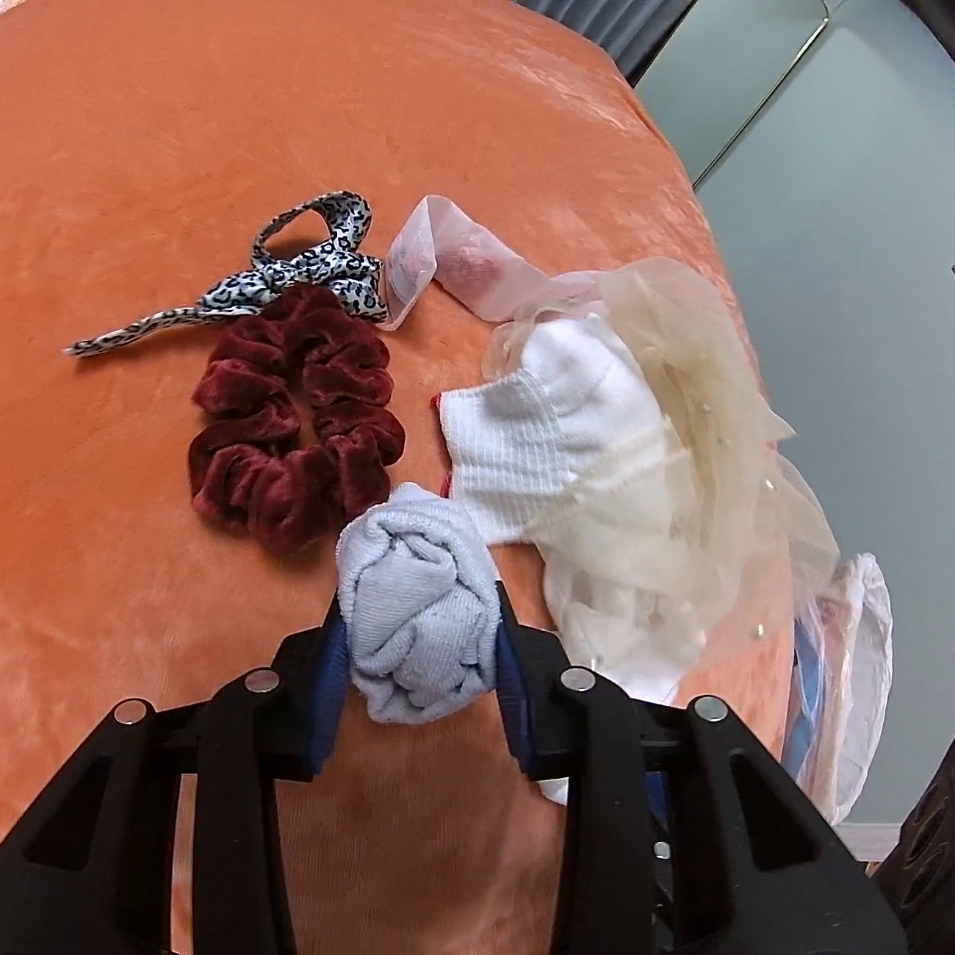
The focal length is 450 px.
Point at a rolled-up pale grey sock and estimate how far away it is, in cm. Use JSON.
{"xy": [418, 595], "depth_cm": 9.7}
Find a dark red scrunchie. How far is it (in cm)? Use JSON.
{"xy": [251, 475], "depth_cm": 12.6}
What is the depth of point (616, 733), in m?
0.060
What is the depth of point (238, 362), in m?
0.135
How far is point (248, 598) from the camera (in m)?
0.132
